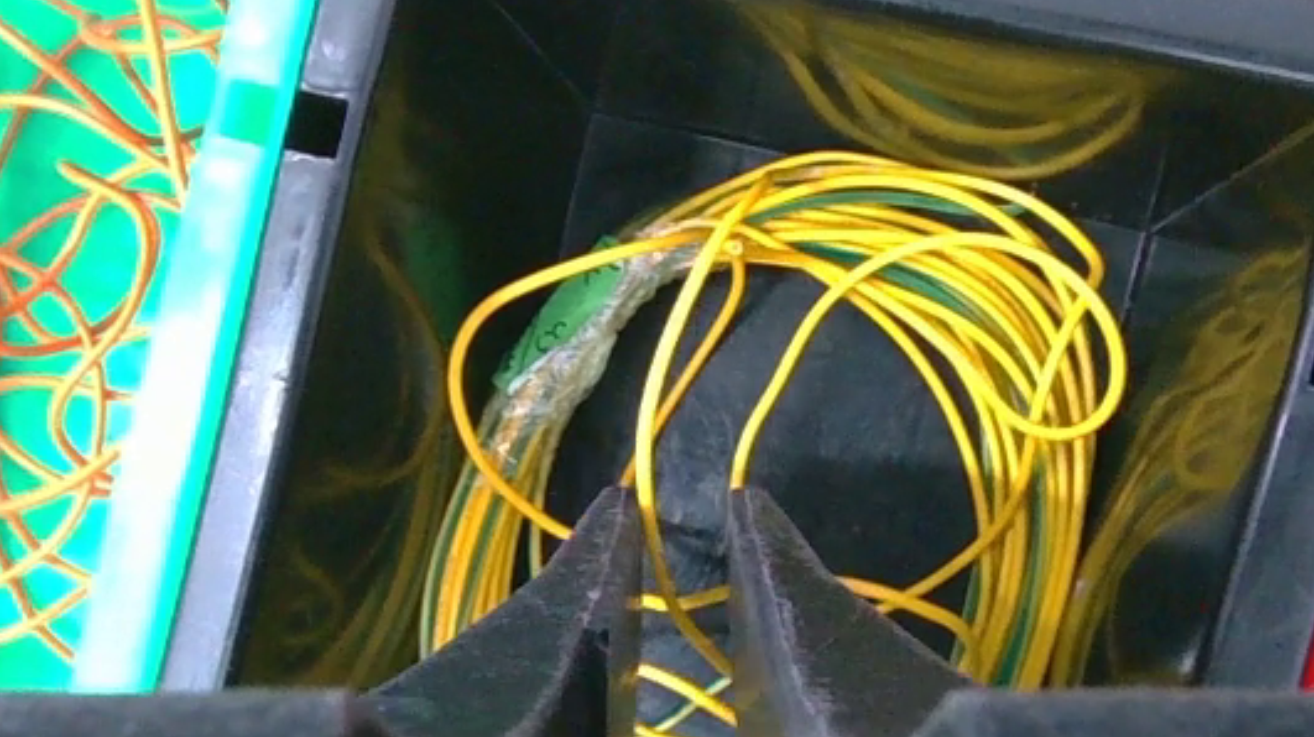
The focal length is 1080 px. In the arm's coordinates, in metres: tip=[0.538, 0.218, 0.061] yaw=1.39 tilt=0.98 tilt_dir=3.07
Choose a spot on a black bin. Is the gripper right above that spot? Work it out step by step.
Black bin: at (600, 33)
Going straight down, the gripper lands at: (724, 501)
Gap right in the picture ≈ -0.010 m
Gap up in the picture ≈ 0.063 m
Picture right, in the arm's axes = (cos(yaw), sin(yaw)) = (cos(1.39), sin(1.39)) = (0.180, 0.984)
Picture up, in the arm's axes = (-sin(yaw), cos(yaw)) = (-0.984, 0.180)
Move = gap right × picture right + gap up × picture up = -0.010 × (0.180, 0.984) + 0.063 × (-0.984, 0.180) = (-0.064, 0.001) m
New position = tip + move = (0.538, 0.218) + (-0.064, 0.001) = (0.474, 0.219) m
Length of the move = √((-0.064)² + 0.001²) = 0.064 m
Lined up (within 0.02 m)? 0.064 ≥ 0.02, so no
